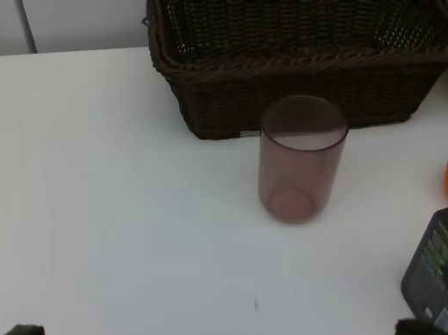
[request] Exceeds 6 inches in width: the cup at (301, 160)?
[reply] no
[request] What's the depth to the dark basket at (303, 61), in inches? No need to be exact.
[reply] The depth is 19 inches.
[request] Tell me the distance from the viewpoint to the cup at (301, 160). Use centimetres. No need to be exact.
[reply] About 41 centimetres from the camera.
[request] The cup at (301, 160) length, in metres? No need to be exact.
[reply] That's around 0.11 metres.
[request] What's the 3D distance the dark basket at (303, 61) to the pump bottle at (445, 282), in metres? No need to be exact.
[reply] Looks like 0.22 metres.
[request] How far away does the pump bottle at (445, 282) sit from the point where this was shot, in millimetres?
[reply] Somewhere near 364 millimetres.
